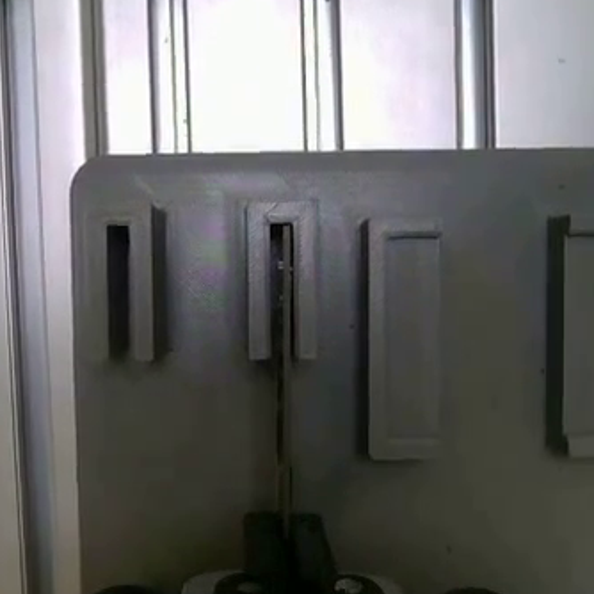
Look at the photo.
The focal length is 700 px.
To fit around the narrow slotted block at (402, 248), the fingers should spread 17 millimetres.
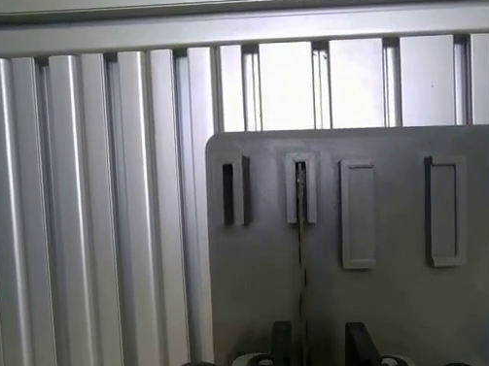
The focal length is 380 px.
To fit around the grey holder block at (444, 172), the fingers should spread 20 millimetres.
